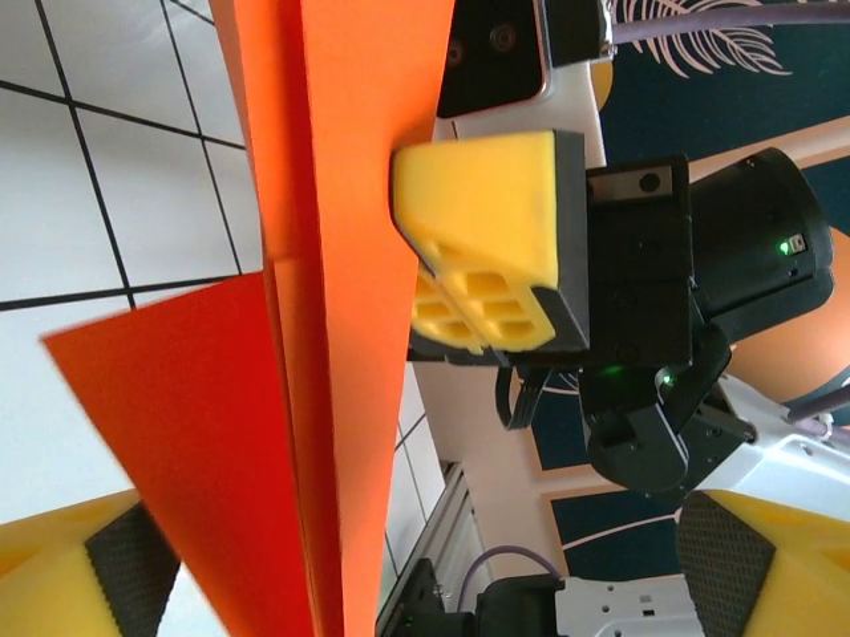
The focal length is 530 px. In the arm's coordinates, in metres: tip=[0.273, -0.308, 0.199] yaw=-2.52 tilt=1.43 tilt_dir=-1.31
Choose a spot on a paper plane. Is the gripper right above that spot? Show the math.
Paper plane: at (353, 266)
Spot straight below the gripper: (374, 521)
Gap right in the picture: about -0.036 m
Gap up in the picture: about 0.029 m
Picture right, in the arm's axes = (cos(yaw), sin(yaw)) = (cos(-2.52), sin(-2.52)) = (-0.813, -0.582)
Picture up, in the arm's axes = (-sin(yaw), cos(yaw)) = (0.582, -0.813)
Move = gap right * picture right + gap up * picture up = -0.036 * (-0.813, -0.582) + 0.029 * (0.582, -0.813) = (0.046, -0.003) m
Goal = tip + move = (0.273, -0.308) + (0.046, -0.003) = (0.319, -0.311) m
Length of the move = sqrt(0.046^2 + (-0.003)^2) = 0.046 m
Lined up (within 0.02 m)? 0.046 >= 0.02, so no
